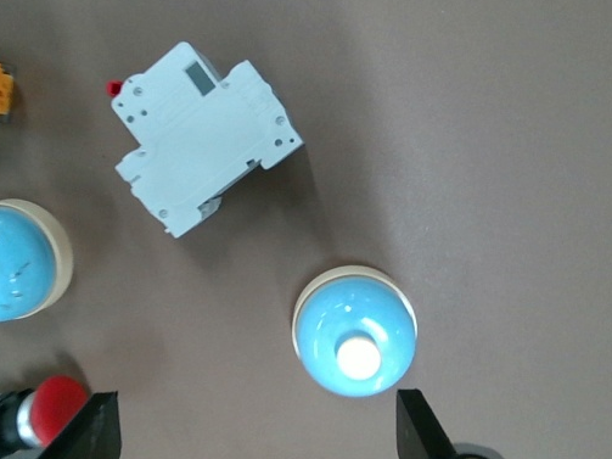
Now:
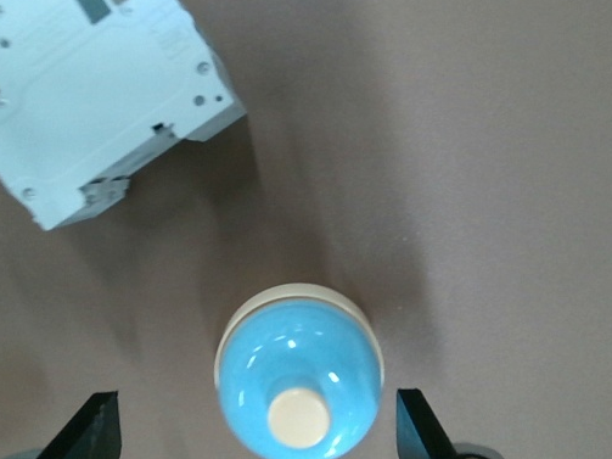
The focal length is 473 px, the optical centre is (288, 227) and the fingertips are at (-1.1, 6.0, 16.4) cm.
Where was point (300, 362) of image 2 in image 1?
[356, 321]
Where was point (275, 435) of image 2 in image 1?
[342, 371]
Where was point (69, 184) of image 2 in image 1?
[191, 205]
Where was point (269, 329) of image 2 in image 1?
[332, 299]
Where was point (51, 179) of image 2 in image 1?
[178, 202]
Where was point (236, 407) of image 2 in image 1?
[312, 355]
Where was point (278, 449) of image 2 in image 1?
[344, 382]
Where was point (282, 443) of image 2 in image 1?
[348, 377]
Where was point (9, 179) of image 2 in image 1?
[149, 204]
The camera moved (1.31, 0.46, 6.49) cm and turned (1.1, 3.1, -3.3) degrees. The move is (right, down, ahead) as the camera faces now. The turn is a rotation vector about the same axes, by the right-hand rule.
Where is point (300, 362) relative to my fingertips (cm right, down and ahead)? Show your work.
In image 1: (356, 321)
Lens distortion: small
Without the rotation = (356, 321) rotated by (-1.1, -3.1, 3.3) degrees = (325, 333)
Disparity in y = 333 − 362 = -29 px
Pixels from centre = 333 − 227 = 106 px
Depth = (focal length × move down − pixels from centre × move ahead) ÷ disparity = (473 × 0.46 − 106 × 6.49) ÷ (-29) = (217.58 − 687.94) ÷ (-29) = -470.36 ÷ (-29) = 16.2 cm
Right of the camera = (x − centre x) × depth ÷ focal length = (300 − 288) × 16.2 ÷ 473 = 0.4 cm
Down from the camera = (y − centre y) × depth ÷ focal length = (362 − 227) × 16.2 ÷ 473 = 4.6 cm
Offset = (right, down, depth) − fingertips = (0.4, 4.6, 16.2) − (-1.1, 6.0, 16.4) = (1.5, -1.4, -0.2) cm
Between the fingers? maybe
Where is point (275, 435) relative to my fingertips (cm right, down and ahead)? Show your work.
In image 1: (342, 371)
Lens distortion: small
Without the rotation = (342, 371) rotated by (-1.1, -3.1, 3.3) degrees = (308, 382)
Disparity in y = 382 − 435 = -53 px
Pixels from centre = 382 − 227 = 155 px
Depth = (focal length × move down − pixels from centre × move ahead) ÷ disparity = (473 × 0.46 − 155 × 6.49) ÷ (-53) = (217.58 − 1005.95) ÷ (-53) = -788.37 ÷ (-53) = 14.9 cm
Right of the camera = (x − centre x) × depth ÷ focal length = (275 − 288) × 14.9 ÷ 473 = -0.4 cm
Down from the camera = (y − centre y) × depth ÷ focal length = (435 − 227) × 14.9 ÷ 473 = 6.6 cm
Offset = (right, down, depth) − fingertips = (-0.4, 6.6, 14.9) − (-1.1, 6.0, 16.4) = (0.7, 0.6, -1.5) cm
Between the fingers? yes
